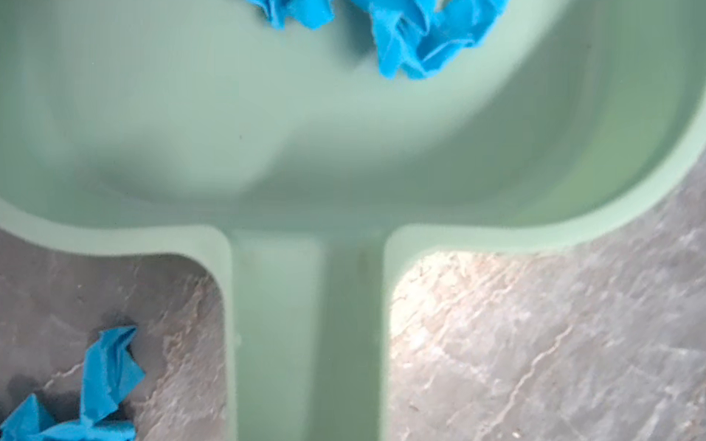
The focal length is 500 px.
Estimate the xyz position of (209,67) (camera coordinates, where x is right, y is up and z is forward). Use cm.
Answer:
(-3.4, 3.3, 11.4)

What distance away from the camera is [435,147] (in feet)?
0.390

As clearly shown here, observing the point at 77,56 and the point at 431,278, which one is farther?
the point at 431,278

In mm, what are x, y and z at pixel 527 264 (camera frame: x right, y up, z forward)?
(47, -12, 144)

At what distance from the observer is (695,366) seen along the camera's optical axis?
15.8 centimetres

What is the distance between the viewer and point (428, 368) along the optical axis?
14.7 centimetres

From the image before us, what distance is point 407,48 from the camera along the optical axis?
0.115m

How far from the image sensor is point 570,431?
157mm

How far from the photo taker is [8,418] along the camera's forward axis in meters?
0.124

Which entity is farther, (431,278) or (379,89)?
(431,278)

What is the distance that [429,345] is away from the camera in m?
0.145

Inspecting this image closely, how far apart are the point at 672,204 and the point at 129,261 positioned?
14.8cm

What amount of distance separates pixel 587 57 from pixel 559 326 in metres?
0.070

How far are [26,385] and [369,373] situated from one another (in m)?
0.115

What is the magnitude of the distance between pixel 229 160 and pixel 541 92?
2.83 inches

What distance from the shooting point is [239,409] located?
0.242ft

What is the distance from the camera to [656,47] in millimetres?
103

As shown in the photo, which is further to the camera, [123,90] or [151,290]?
[151,290]

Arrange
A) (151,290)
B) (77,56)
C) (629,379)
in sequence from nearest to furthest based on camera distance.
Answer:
(77,56)
(151,290)
(629,379)

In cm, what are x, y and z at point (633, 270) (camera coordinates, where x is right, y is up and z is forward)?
(7.7, -1.4, 14.9)

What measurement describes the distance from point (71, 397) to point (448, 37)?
136 millimetres

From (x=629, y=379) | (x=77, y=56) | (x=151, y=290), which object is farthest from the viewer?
(x=629, y=379)

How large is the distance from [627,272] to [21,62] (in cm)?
16.1
